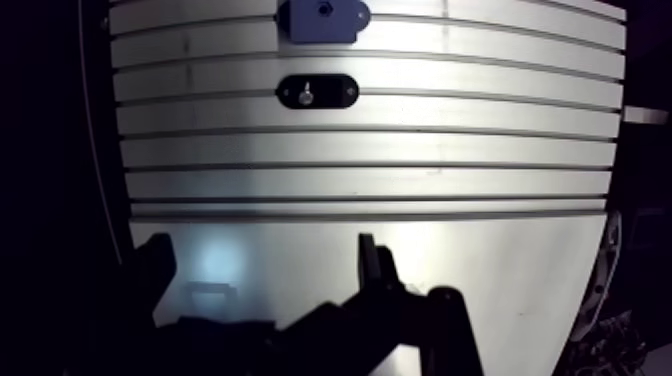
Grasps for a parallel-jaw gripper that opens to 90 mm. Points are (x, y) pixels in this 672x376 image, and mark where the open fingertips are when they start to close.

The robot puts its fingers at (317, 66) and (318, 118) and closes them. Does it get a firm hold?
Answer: Yes

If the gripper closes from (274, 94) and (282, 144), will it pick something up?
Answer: No

